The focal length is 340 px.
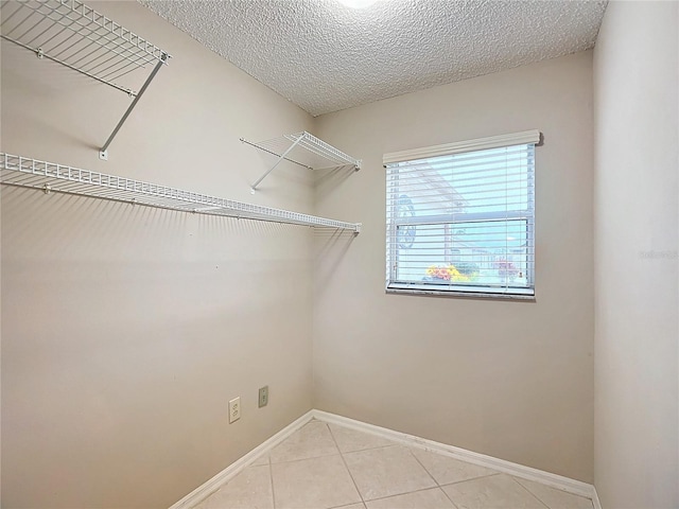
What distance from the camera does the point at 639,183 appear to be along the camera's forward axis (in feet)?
3.49

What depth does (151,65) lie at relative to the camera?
1.42 metres

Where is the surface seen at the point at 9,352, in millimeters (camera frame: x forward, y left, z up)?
(1062, 1043, -310)

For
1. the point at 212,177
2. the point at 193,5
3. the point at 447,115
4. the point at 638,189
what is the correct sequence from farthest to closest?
the point at 447,115 > the point at 212,177 > the point at 193,5 > the point at 638,189

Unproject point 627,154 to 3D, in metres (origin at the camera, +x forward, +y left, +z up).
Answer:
(1.17, -1.00, 0.35)

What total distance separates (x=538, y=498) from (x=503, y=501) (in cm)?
18

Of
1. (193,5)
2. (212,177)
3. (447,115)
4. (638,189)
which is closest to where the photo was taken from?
(638,189)

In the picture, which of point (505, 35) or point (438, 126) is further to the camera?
point (438, 126)

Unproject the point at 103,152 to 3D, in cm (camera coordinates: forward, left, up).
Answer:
(129, 91, 39)

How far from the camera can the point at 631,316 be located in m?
1.13

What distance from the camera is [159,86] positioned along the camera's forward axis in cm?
149

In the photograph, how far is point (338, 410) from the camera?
7.92 feet

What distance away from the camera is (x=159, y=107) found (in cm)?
149

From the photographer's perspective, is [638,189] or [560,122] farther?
[560,122]

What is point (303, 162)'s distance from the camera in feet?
7.77

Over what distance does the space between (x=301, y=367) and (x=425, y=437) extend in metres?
0.93

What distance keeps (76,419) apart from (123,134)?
43.1 inches

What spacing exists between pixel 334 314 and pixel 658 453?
179 centimetres

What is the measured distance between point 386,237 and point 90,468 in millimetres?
1845

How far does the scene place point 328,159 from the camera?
228 centimetres

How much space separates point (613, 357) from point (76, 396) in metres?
2.05

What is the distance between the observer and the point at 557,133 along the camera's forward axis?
5.83ft

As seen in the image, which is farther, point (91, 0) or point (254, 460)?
point (254, 460)
